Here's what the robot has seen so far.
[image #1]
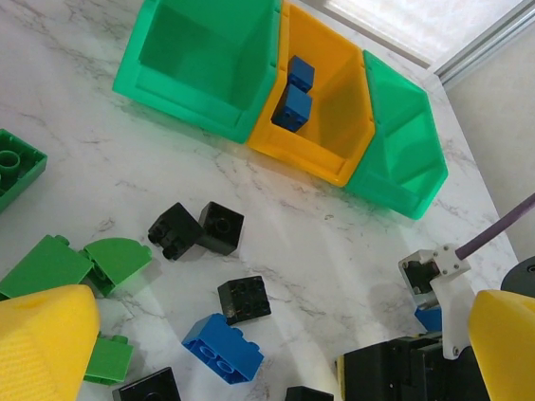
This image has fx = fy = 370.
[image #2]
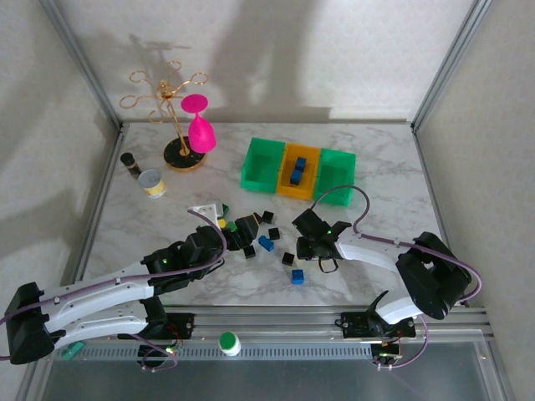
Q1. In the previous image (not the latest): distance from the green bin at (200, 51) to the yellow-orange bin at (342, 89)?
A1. It comes to 6.7in.

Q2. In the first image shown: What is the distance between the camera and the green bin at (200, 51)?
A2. It's about 15.9in away.

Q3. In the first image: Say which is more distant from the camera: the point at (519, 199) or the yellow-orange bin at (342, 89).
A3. That's the point at (519, 199).

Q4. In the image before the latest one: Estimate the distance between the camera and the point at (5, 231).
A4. 9.4in from the camera.

